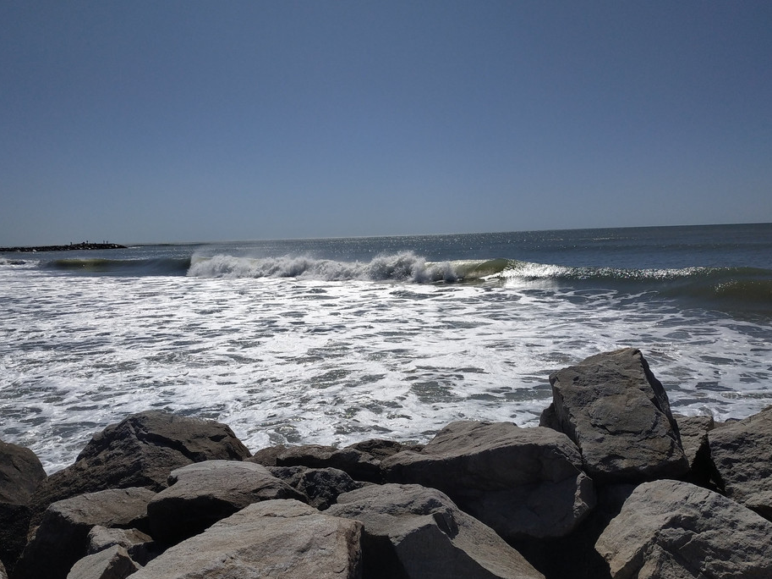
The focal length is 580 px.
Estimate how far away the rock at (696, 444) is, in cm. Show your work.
Endpoints: (676, 414), (690, 469)
Real span ≈ 33.4 cm
Apparent span = sqrt((690 - 676)^2 + (469 - 414)^2) = 57 px
Depth = focal length * real span / apparent span = 580 * 33.4 / 57 = 339.9 cm
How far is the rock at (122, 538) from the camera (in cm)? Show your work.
Endpoints: (87, 535), (163, 551)
Real span ≈ 34.7 cm
Apparent span = sqrt((163 - 87)^2 + (551 - 535)^2) = 78 px
Depth = focal length * real span / apparent span = 580 * 34.7 / 78 = 258.0 cm
